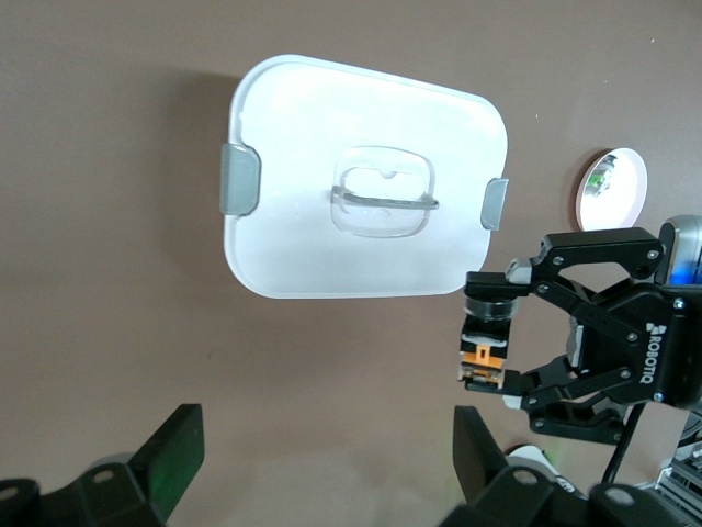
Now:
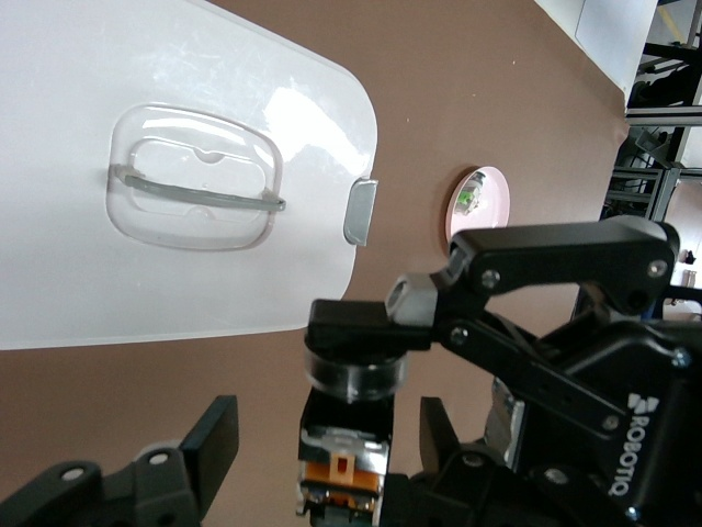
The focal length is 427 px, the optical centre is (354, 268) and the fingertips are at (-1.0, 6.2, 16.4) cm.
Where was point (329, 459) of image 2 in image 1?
[476, 350]
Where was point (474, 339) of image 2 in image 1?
[550, 291]
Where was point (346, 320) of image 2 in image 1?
[484, 280]
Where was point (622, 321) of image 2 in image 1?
[641, 282]
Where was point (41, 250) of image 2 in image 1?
[297, 241]
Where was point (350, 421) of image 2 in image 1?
[487, 330]
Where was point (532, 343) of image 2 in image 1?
[590, 294]
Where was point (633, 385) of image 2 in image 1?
[648, 318]
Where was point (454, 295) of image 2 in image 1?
[540, 269]
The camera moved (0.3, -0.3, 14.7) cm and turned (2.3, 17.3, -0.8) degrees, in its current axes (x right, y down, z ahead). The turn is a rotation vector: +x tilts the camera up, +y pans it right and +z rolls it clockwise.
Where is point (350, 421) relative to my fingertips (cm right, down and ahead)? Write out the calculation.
Match in image 1: (487, 330)
Lens distortion: small
With the camera's turn undone = (487, 330) rotated by (-2.3, -17.3, 0.8) degrees = (353, 345)
Shift in y = 345 - 421 = -76 px
Pixels from centre = 345 - 268 = 77 px
Depth = (focal length * move down - pixels from centre * move ahead) / shift = (427 * (-0.3) - 77 * 14.7) / (-76) = (-128.1 - 1131.9) / (-76) = -1260 / (-76) = 16.6 cm
Right of the camera = (x - centre x) * depth / focal length = (350 - 354) * 16.6 / 427 = -0.2 cm
Down from the camera = (y - centre y) * depth / focal length = (421 - 268) * 16.6 / 427 = 5.9 cm
From the fingertips = (right, down, depth) - fingertips = (-0.2, 5.9, 16.6) - (-1.0, 6.2, 16.4) = (0.8, -0.3, 0.2) cm
If I closed now, would that point be between the fingertips? yes
